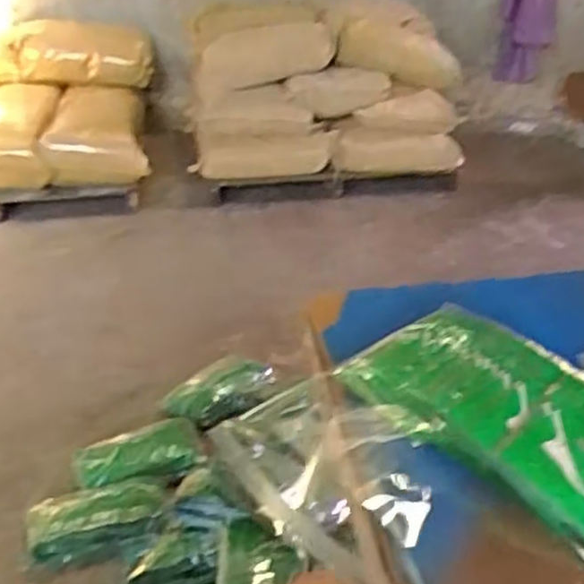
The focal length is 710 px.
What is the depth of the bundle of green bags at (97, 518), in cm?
144.1
